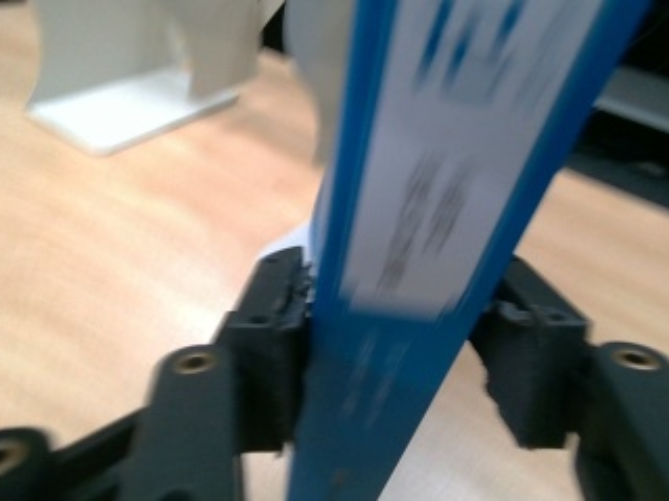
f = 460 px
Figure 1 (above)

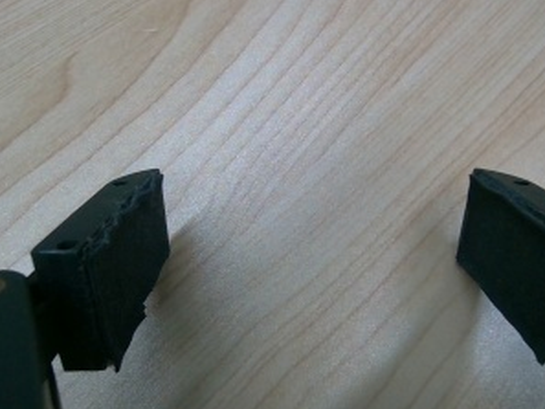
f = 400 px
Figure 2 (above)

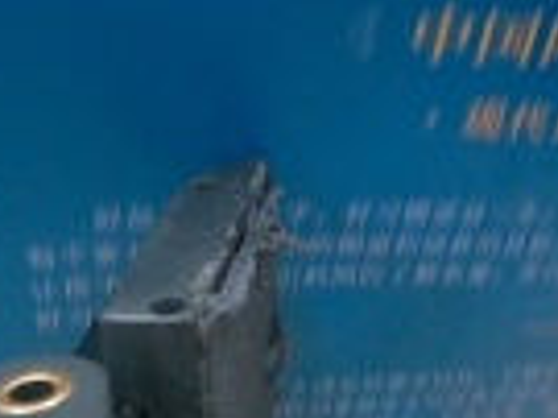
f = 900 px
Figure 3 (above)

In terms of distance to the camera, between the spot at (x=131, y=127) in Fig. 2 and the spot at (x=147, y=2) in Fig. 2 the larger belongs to the spot at (x=147, y=2) in Fig. 2.
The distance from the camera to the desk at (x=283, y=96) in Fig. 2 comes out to 126 millimetres.
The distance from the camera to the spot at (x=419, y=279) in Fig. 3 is 139 millimetres.
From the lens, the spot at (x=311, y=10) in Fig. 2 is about 142 millimetres away.
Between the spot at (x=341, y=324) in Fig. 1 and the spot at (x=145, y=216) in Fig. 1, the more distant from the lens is the spot at (x=145, y=216) in Fig. 1.
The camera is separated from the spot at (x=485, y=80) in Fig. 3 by 114 millimetres.
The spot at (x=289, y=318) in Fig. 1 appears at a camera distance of 77 millimetres.
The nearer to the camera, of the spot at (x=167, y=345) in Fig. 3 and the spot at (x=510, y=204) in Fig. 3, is the spot at (x=167, y=345) in Fig. 3.
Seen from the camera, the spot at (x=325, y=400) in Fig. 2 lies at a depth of 90 millimetres.
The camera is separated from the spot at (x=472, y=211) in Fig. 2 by 87 millimetres.
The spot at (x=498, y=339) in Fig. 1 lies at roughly 80 millimetres from the camera.
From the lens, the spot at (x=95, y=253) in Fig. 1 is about 243 millimetres away.
